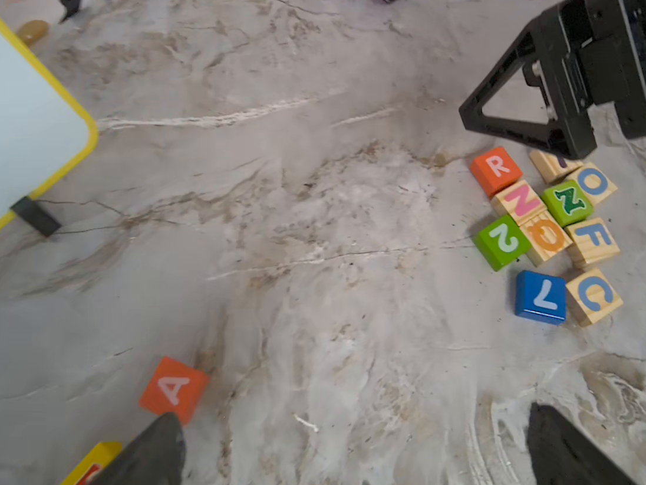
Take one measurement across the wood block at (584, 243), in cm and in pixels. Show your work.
Real size ≈ 3.5 cm
Opposite edges: (568, 250), (610, 233)
Size in pixels = sqrt((610 - 568)^2 + (250 - 233)^2) = 45 px
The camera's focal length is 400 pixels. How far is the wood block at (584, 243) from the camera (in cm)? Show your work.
Distance from the camera = focal length * real size / size in pixels = 400 * 3.5 / 45 = 31.1 cm
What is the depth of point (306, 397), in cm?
26.2
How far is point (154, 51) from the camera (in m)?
0.39
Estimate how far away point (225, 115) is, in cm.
35.7
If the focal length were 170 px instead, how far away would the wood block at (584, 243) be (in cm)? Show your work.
Distance from the camera = focal length * real size / size in pixels = 170 * 3.5 / 45 = 13.2 cm
